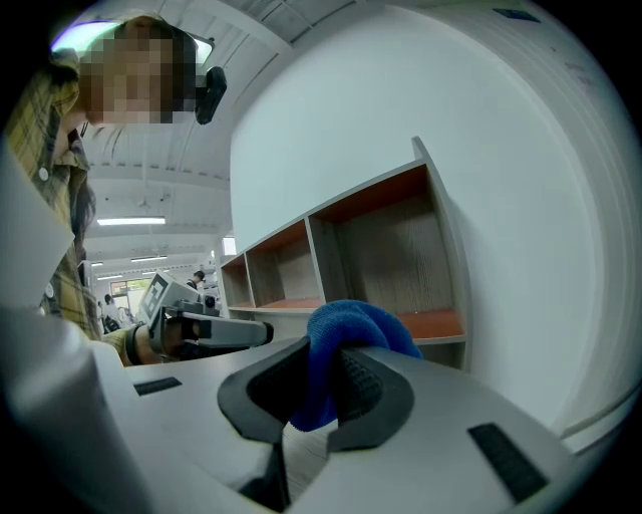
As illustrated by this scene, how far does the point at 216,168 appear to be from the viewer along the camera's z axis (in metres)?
1.743

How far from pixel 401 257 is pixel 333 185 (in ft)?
0.965

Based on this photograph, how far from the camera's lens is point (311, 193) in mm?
498

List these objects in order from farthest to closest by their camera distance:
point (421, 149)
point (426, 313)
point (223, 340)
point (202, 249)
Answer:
point (202, 249) → point (426, 313) → point (421, 149) → point (223, 340)

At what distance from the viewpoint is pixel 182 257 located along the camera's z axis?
9.836ft

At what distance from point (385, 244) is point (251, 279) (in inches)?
17.64

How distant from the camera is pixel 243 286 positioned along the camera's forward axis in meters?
0.767

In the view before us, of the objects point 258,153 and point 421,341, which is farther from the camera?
point 258,153

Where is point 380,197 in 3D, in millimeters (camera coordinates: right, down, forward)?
(126, -130, 298)

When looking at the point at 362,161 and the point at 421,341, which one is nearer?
the point at 421,341

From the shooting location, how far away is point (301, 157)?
51.6 cm

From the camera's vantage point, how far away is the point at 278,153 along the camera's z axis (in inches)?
23.41

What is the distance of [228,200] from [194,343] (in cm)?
303.8

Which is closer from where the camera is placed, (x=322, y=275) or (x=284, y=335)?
(x=322, y=275)

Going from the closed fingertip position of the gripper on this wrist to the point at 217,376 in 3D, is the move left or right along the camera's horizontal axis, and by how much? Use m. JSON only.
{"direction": "left", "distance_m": 0.038}

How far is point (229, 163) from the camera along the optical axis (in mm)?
1758

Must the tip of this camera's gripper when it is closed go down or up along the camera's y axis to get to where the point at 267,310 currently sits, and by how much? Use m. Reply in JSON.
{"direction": "down", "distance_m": 0.112}

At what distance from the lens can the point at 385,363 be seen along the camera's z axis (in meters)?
0.063

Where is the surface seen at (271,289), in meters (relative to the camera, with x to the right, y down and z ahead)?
(-0.194, 0.120, 0.561)

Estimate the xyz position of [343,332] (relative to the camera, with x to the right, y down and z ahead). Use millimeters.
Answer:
(14, 48, 91)

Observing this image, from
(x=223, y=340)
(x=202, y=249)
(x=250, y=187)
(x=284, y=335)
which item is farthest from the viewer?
(x=202, y=249)

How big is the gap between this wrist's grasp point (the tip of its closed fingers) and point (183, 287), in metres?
0.201

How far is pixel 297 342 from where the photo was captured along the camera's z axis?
8.9cm

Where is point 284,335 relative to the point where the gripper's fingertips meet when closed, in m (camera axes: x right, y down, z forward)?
(-0.159, 0.291, 0.515)

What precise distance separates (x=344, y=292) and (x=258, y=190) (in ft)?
2.151

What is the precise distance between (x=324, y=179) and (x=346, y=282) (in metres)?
0.336

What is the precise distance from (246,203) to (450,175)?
0.889 m
